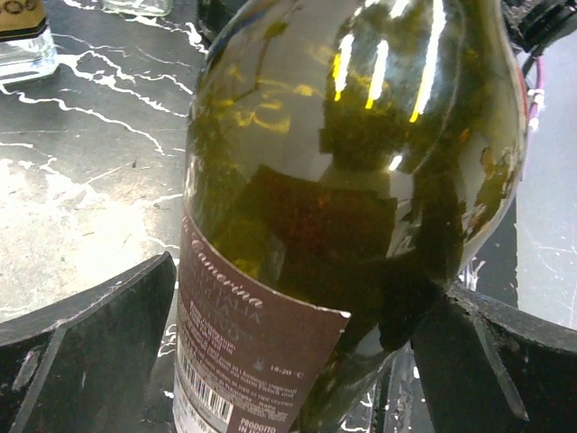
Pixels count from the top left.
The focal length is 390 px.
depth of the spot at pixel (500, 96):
0.066 m.
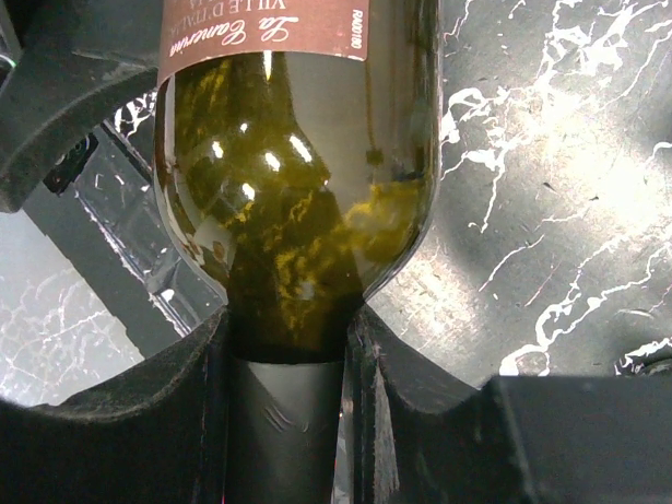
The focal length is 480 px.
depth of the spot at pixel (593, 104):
0.282 m.
